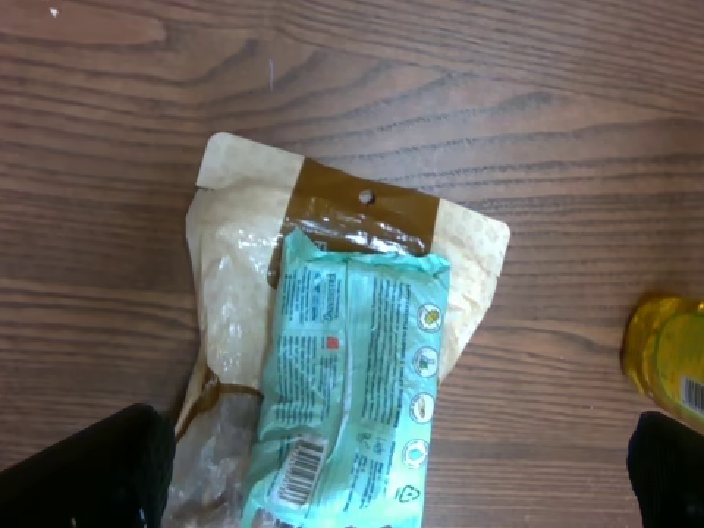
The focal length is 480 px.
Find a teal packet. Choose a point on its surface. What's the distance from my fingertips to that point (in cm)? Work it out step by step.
Where the fingertips would meet: pixel (389, 434), depth ≈ 9.5 cm
Teal packet: pixel (339, 467), depth ≈ 19.8 cm
Forward = object depth - fingertip depth = 19.8 - 9.5 = 10.3 cm
Right of the fingertips ≈ -2.2 cm
Down from the fingertips ≈ 5.0 cm
Straight-line distance = sqrt(forward^2 + right^2 + down^2) = sqrt(10.3^2 + (-2.2)^2 + 5.0^2) = 11.7 cm
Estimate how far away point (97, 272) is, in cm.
22.0
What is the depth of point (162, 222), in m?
0.221
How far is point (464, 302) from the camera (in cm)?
24.2
